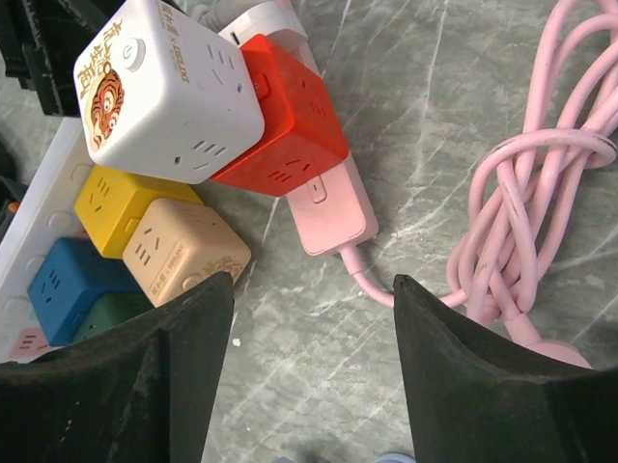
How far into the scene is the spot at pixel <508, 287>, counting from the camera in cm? 20.2 centimetres
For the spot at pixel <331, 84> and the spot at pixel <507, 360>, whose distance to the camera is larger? the spot at pixel <331, 84>
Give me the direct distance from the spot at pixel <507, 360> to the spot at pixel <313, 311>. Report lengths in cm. 21.4 centimetres
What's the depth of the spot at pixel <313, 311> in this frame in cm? 28.1 centimetres
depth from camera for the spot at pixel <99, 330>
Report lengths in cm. 29.4 centimetres
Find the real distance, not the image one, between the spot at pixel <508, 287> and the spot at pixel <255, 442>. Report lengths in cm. 20.4 centimetres
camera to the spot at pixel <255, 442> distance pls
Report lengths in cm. 29.5 centimetres
